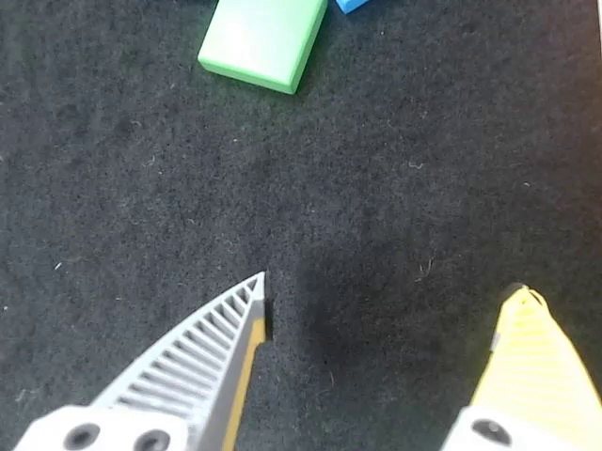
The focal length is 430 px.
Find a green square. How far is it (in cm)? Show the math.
Position in the image: (264, 38)
Endpoints: (211, 19), (311, 48)
Span in the image = √((311 − 211)² + (48 − 19)²) = 104 px
True span ≈ 3.6 cm
Distance from the camera = focal length × true span / span in the image = 430 × 3.6 / 104 = 14.9 cm
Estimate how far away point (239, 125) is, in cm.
15.0
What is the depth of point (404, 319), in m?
0.131
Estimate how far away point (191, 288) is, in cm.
14.6
